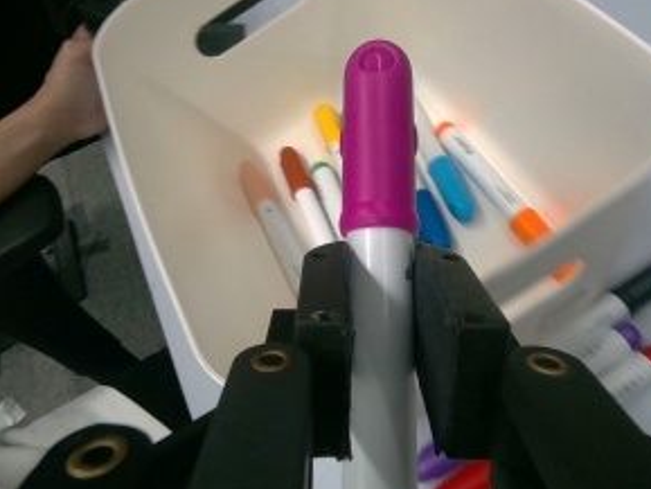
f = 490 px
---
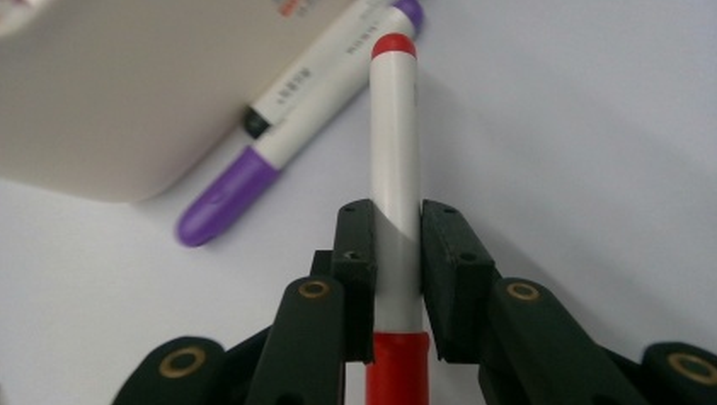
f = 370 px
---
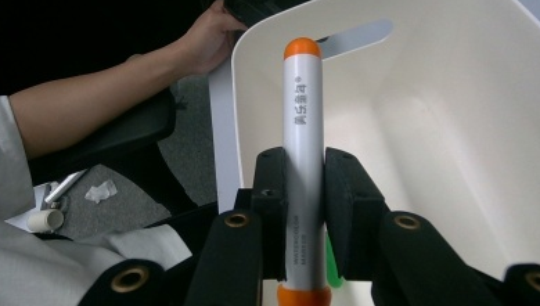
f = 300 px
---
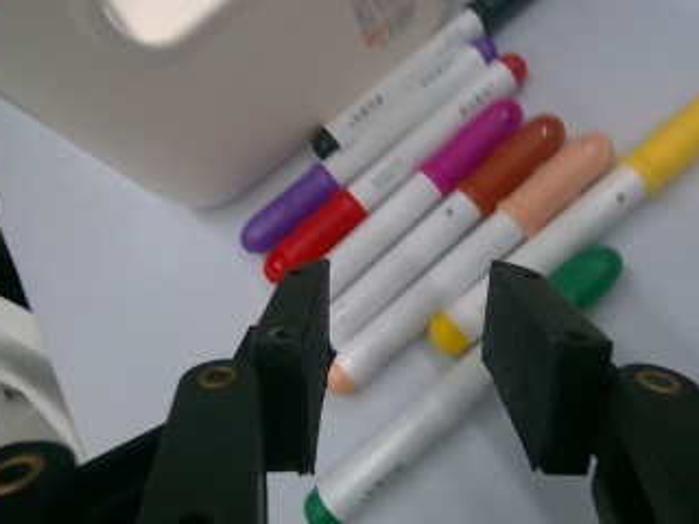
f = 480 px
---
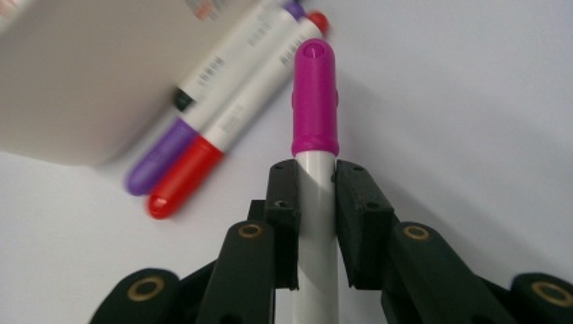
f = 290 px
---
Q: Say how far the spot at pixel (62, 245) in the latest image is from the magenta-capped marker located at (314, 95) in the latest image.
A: About 0.164 m apart.
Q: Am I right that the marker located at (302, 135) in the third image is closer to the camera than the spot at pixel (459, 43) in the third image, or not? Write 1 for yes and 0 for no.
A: 1
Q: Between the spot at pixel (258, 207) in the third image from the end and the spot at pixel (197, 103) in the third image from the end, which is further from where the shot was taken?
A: The spot at pixel (197, 103) in the third image from the end lies farther out.
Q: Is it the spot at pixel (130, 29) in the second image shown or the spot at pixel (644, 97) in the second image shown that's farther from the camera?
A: It's the spot at pixel (644, 97) in the second image shown.
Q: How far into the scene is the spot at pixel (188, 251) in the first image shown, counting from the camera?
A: About 0.209 m.
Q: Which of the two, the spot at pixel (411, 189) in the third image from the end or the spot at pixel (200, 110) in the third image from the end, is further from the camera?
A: The spot at pixel (200, 110) in the third image from the end is the more distant one.
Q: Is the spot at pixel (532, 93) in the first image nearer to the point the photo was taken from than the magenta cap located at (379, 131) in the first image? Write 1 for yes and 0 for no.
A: 0
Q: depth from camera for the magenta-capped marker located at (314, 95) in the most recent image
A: Maybe 0.103 m.
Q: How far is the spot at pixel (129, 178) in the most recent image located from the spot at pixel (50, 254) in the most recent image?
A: ~0.070 m
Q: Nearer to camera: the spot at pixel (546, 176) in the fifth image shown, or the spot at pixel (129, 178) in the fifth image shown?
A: the spot at pixel (546, 176) in the fifth image shown
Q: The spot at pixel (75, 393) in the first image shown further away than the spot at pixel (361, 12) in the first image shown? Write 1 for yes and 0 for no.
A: 1
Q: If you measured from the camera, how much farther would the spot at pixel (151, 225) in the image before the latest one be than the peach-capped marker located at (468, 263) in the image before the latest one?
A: Around 0.062 m, I think.
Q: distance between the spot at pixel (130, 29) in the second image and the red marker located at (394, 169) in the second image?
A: Roughly 0.080 m.
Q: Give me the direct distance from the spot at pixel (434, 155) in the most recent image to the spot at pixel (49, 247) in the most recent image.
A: Approximately 0.210 m.
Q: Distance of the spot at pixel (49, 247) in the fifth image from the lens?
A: Looks like 0.165 m.
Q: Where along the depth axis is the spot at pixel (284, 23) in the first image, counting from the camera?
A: The spot at pixel (284, 23) in the first image sits about 0.328 m away.
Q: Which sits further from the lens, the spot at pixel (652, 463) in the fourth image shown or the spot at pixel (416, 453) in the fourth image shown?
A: That's the spot at pixel (416, 453) in the fourth image shown.
